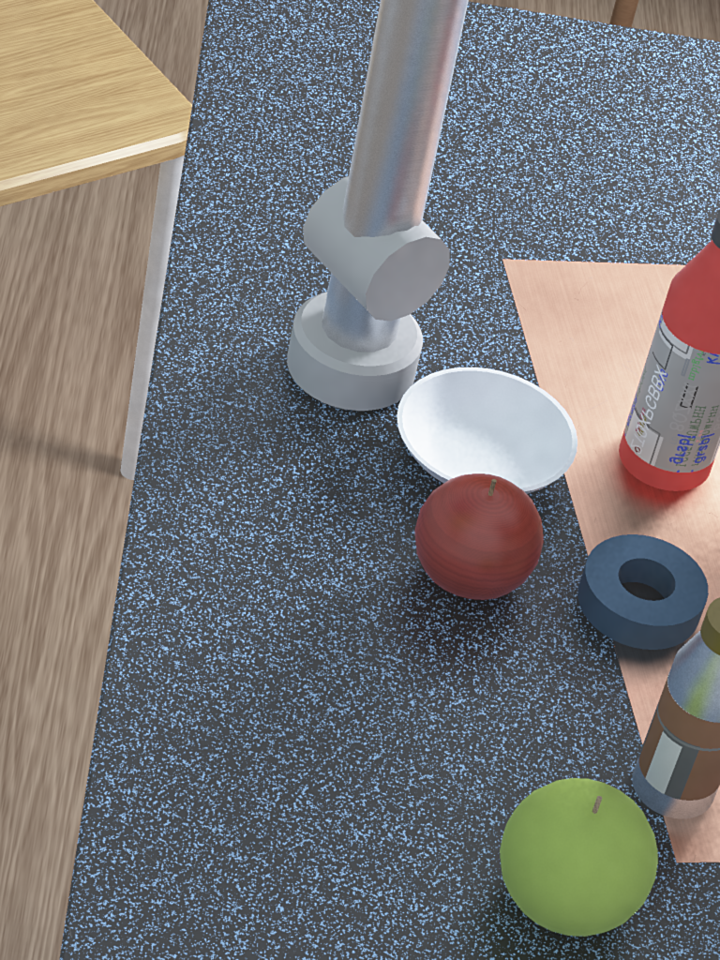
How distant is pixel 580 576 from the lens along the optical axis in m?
1.393

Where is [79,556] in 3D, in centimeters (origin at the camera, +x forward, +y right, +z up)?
(258.9, -28.9, -7.9)

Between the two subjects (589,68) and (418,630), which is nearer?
(418,630)

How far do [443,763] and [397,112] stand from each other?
34.4 centimetres

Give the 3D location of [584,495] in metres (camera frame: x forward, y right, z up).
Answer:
(1.440, 0.129, -0.009)

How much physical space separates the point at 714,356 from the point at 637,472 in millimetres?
101

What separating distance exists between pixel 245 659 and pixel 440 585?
117mm

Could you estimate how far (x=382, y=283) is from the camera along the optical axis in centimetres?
139.3

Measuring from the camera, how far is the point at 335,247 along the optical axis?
1.404 m

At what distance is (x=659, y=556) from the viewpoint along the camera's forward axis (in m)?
1.386

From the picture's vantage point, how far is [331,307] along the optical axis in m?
1.439

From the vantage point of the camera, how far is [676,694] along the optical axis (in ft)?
4.031

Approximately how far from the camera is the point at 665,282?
62.85 inches

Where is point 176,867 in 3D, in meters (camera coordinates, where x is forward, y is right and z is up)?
(1.204, -0.088, -0.186)

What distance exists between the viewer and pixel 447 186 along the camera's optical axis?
163.4 centimetres

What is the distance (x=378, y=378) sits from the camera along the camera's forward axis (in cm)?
144.1

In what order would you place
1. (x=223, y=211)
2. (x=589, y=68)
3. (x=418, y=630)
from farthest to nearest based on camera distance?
(x=589, y=68)
(x=223, y=211)
(x=418, y=630)

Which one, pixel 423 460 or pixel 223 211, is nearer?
pixel 423 460

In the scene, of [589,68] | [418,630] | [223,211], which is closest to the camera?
[418,630]

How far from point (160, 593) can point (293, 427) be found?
0.158 metres

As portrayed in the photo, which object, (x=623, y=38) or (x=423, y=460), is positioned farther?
(x=623, y=38)

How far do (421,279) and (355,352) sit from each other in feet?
0.207

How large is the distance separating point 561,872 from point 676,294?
1.195 ft
